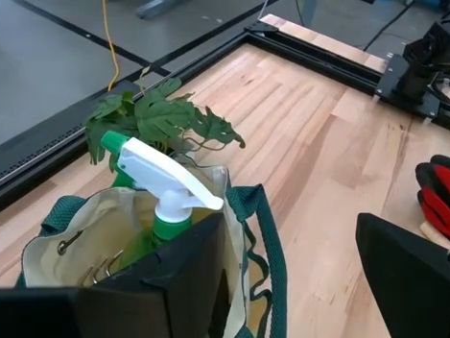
Relative to the gripper, is the gardening bag at (80,226) on the left?
Yes

lateral offset of the spray bottle at (162,187) from the gripper fingers in mm? A rough figure will do. Count right as positive.
-78

Along the gripper's pointing direction, how far is the fingertip plane from the gardening bag at (80,226) in mm? A rough figure will do.
84

how far ahead of the gripper tips is the spray bottle at (162,187) along its axis
Give it in mm. A rough figure will do.
93

